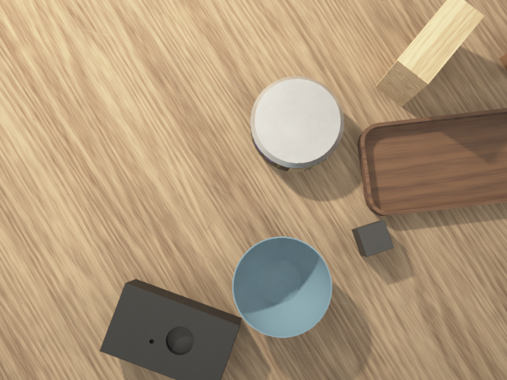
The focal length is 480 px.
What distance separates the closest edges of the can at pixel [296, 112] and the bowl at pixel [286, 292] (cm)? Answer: 6.3
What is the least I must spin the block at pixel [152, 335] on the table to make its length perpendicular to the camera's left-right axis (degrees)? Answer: 68
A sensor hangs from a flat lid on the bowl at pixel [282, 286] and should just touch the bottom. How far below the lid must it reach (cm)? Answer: 4.2
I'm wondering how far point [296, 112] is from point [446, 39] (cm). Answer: 13.7
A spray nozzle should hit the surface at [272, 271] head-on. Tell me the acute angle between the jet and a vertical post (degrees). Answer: 0
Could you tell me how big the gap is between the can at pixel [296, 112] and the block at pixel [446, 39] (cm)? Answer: 4.7
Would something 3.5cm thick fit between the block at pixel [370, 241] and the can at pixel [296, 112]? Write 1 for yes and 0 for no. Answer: 1
